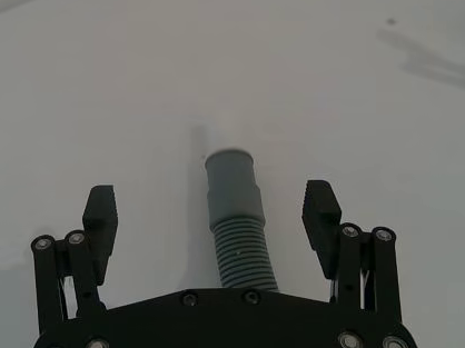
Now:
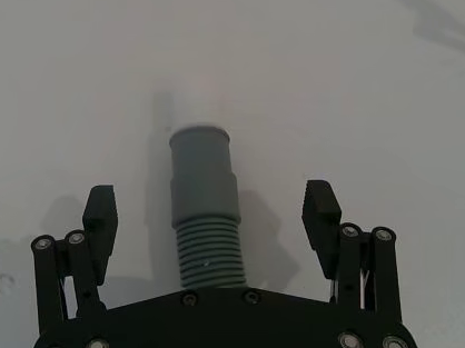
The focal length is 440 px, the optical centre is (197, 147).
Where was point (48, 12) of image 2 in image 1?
[102, 70]
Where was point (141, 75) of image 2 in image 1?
[179, 115]
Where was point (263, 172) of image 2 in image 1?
[282, 188]
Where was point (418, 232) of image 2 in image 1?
[419, 233]
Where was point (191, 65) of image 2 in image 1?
[219, 105]
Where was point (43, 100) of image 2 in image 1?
[102, 138]
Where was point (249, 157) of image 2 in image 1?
[270, 176]
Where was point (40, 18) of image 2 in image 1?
[96, 75]
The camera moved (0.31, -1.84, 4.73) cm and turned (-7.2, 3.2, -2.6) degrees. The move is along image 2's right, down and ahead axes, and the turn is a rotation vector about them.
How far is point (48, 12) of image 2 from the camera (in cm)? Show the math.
Match in image 1: (102, 70)
Lens distortion: small
Without the rotation = (102, 70) rotated by (7.2, -3.2, 2.6) degrees = (78, 5)
Disparity in x = 78 − 48 = 30 px
Pixels from centre = 78 − 197 = -119 px
Depth = (focal length × move right − pixels from centre × move ahead) ÷ disparity = (440 × 0.31 − (-119) × 4.73) ÷ 30 = (136.4 − (-562.87)) ÷ 30 = 699.27 ÷ 30 = 23.3 cm
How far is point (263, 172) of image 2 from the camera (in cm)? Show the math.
Match in image 1: (282, 188)
Lens distortion: small
Without the rotation = (282, 188) rotated by (7.2, -3.2, 2.6) degrees = (256, 136)
Disparity in y = 136 − 172 = -36 px
Pixels from centre = 136 − 147 = -11 px
Depth = (focal length × move down − pixels from centre × move ahead) ÷ disparity = (440 × (-1.84) − (-11) × 4.73) ÷ (-36) = (-809.6 − (-52.03)) ÷ (-36) = -757.57 ÷ (-36) = 21.0 cm
